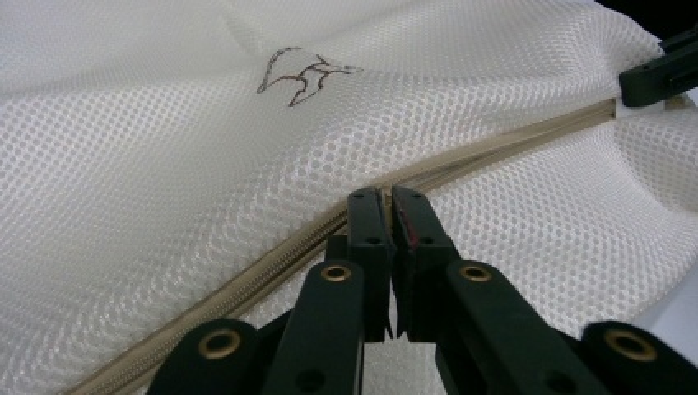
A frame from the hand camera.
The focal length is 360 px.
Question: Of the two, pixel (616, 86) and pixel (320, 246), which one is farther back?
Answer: Pixel (616, 86)

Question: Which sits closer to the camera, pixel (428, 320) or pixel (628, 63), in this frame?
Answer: Pixel (428, 320)

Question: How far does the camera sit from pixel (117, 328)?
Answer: About 107 millimetres

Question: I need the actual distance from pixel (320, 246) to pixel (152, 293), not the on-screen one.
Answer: About 55 millimetres

